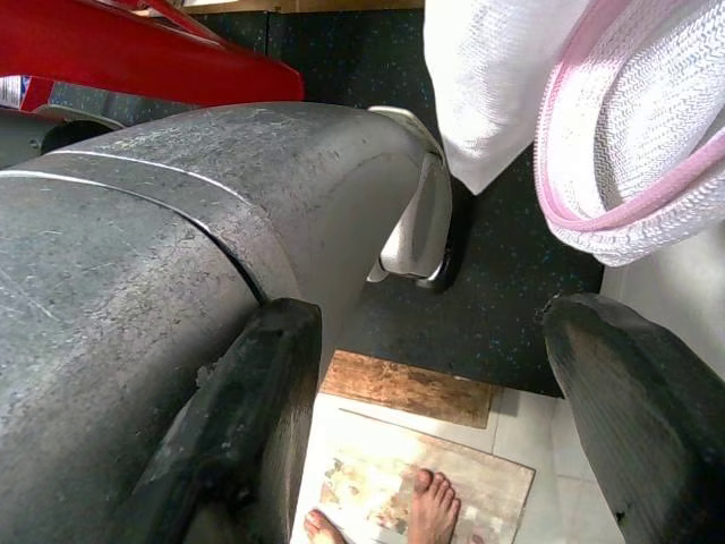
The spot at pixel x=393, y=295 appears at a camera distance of 69 centimetres.
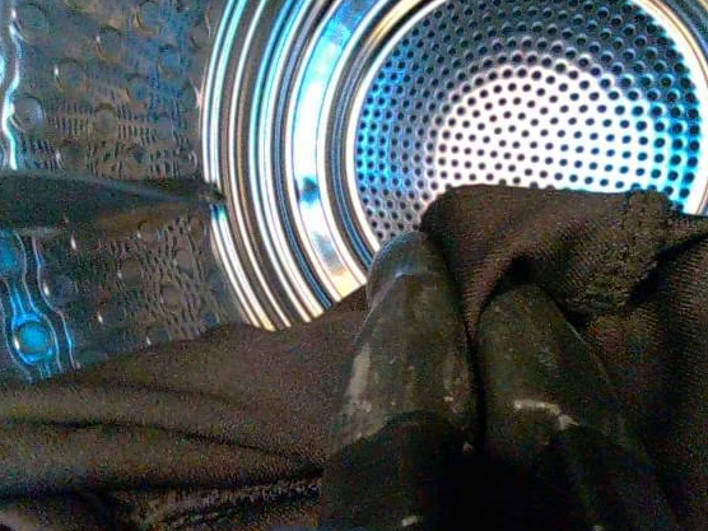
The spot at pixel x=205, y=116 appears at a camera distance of 53 centimetres.
